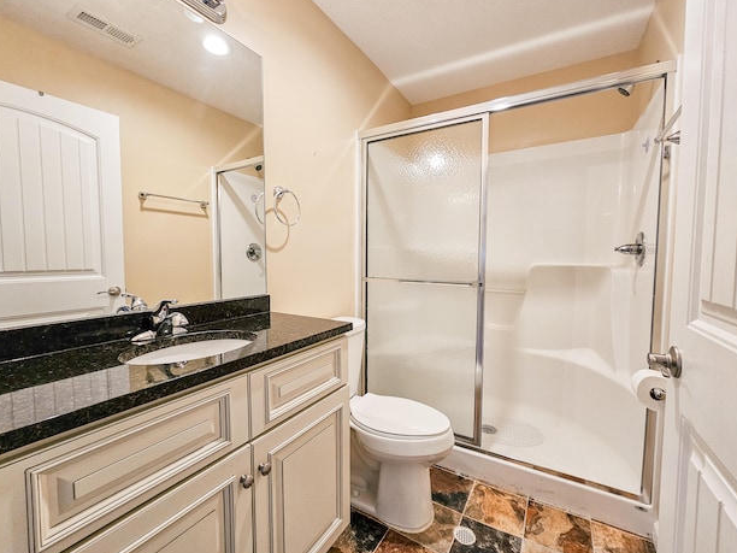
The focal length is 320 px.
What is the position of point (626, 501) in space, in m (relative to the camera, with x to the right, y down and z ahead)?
(1.11, 0.96, 1.40)

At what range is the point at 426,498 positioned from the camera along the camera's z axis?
1.43 metres

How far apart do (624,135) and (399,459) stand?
2.33 meters

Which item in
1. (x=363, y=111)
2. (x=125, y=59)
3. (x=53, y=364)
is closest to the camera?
(x=53, y=364)

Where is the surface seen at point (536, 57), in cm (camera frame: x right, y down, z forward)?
(109, -143, 208)

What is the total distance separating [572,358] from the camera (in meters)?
2.15

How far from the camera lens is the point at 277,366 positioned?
2.99 ft

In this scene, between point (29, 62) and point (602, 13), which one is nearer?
point (29, 62)

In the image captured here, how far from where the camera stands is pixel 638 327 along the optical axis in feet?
5.37

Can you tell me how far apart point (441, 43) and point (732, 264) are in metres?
2.03

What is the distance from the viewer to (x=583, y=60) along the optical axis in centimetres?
212

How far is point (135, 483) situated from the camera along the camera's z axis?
616mm

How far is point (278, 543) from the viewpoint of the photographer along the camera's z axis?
0.93 metres

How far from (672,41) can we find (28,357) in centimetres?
256

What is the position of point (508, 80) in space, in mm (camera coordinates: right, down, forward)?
(1028, -1439, 2349)

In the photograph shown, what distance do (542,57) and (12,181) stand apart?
8.76 feet

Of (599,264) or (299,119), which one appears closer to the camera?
(299,119)

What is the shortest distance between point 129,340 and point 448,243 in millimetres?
1558

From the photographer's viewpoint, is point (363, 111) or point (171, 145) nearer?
point (171, 145)

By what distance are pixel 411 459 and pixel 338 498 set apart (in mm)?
322

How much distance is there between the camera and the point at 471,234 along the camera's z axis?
181cm

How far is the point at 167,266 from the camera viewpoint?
1.15 metres

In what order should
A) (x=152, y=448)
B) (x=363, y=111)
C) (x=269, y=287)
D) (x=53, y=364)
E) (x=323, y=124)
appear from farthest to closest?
(x=363, y=111) → (x=323, y=124) → (x=269, y=287) → (x=53, y=364) → (x=152, y=448)
